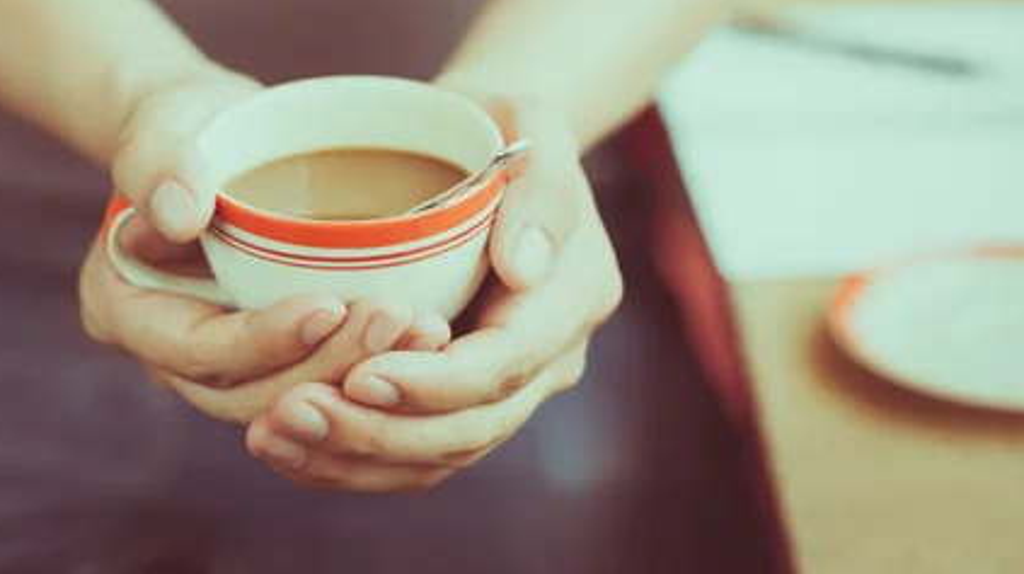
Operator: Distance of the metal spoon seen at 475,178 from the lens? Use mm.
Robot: 709 mm
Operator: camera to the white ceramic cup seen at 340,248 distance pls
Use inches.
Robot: 27.3 in
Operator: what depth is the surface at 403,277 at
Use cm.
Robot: 70.3 cm
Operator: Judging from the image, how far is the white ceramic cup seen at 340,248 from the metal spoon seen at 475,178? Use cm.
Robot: 4.5 cm
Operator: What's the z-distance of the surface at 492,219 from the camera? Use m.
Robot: 0.726 m
